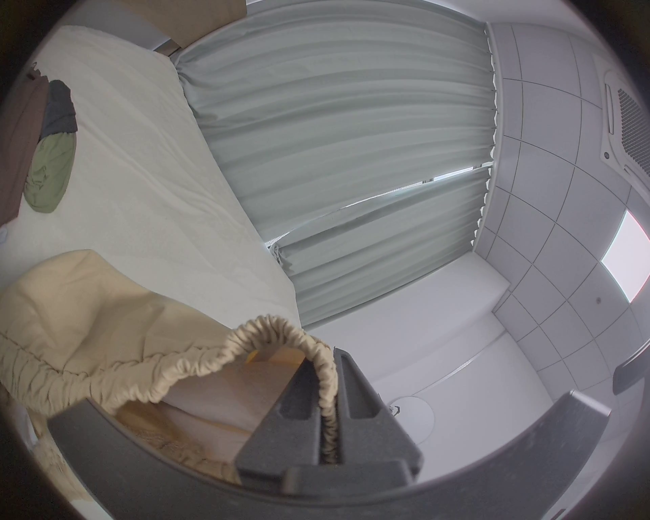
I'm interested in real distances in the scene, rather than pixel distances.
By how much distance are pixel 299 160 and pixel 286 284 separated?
953 mm

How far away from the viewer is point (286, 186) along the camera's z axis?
3.650ft

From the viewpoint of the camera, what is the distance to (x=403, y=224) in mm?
1538

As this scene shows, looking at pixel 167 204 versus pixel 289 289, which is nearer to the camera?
pixel 167 204

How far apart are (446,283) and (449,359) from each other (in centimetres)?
110.3

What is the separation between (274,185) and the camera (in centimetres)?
109.0

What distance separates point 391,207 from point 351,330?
1.465 meters

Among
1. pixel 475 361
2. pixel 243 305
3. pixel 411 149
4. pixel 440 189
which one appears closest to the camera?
pixel 243 305

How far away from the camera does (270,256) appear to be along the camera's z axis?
4.372 ft

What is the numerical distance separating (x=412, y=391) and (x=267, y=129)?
3095 millimetres

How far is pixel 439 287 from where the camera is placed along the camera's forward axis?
205.8 cm

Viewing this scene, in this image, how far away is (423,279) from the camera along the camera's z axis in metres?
2.188

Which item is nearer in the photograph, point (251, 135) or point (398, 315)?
point (251, 135)

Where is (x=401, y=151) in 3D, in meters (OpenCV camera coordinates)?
(0.576, -0.818, 1.129)

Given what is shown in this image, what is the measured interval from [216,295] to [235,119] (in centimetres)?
97.1

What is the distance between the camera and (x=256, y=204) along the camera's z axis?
3.747 ft

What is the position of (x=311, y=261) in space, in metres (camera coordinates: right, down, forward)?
(-0.116, 0.012, 1.551)

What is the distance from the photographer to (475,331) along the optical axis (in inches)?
79.77

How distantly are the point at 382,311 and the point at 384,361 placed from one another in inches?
23.65

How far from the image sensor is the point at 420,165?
1.235 meters

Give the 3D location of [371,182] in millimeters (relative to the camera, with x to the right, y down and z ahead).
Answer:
(352, -589, 1240)

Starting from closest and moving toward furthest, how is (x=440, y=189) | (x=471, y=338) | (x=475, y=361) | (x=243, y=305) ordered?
(x=243, y=305)
(x=440, y=189)
(x=475, y=361)
(x=471, y=338)
